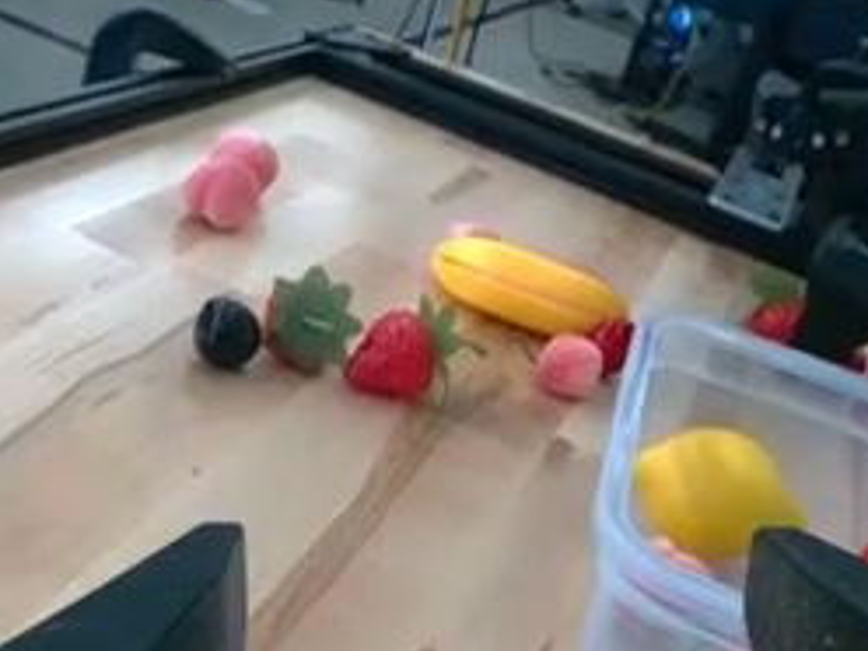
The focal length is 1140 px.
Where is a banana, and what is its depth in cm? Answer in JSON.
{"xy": [502, 278], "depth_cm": 54.2}
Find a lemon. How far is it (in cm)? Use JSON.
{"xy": [712, 474], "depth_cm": 37.1}
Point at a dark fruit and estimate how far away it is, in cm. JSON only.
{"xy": [229, 334], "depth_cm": 43.4}
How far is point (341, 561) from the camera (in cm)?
36.1
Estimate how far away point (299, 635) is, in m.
0.326
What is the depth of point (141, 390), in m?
0.413
